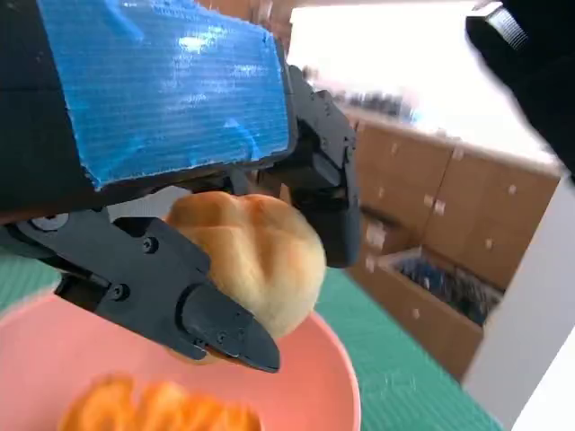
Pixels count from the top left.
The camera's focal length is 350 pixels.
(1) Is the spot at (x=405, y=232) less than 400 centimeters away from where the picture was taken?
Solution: yes
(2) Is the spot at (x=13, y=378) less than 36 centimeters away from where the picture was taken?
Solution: yes
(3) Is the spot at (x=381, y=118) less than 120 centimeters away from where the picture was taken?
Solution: no
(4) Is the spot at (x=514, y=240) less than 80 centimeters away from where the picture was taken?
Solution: no
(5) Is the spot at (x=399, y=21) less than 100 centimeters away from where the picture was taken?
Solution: no
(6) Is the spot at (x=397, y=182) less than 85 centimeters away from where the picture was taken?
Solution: no
